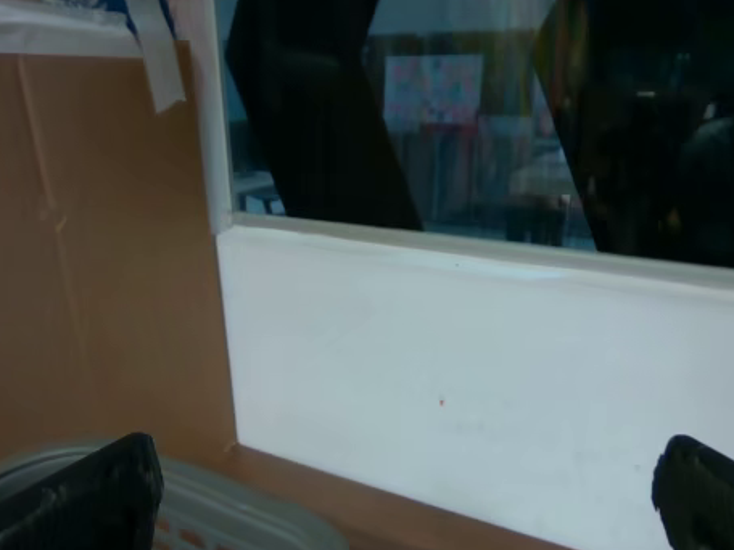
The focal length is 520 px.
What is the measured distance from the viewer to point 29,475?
1.343 feet

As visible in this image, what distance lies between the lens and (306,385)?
0.752 metres

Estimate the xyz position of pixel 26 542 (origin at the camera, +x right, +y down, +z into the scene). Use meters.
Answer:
(-0.044, 0.035, 0.071)

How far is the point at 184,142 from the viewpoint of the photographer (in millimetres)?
685

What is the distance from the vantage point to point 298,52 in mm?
656

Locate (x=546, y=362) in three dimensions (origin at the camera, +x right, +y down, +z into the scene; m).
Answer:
(0.206, 0.101, 0.585)

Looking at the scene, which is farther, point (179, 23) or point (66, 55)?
point (179, 23)

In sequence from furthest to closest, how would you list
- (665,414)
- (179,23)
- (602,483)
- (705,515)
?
(179,23) > (602,483) > (665,414) > (705,515)

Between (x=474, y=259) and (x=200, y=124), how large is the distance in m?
0.399

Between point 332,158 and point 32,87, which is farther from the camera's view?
point 332,158

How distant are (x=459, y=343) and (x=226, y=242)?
357mm

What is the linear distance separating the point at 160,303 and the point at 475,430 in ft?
1.414

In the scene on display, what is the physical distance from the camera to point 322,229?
2.301 ft

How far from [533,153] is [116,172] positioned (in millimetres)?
465

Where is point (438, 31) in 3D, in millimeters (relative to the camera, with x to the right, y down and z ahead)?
(80, -270, 574)

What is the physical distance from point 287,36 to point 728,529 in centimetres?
69.2

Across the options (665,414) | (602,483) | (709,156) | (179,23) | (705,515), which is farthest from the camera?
(179,23)

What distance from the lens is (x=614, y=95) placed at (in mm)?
513

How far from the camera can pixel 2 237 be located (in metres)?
0.510

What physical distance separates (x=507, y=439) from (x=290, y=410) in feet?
1.056

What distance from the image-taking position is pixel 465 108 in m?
0.583

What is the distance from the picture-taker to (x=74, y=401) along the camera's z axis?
59.6 centimetres

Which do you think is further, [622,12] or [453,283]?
[453,283]
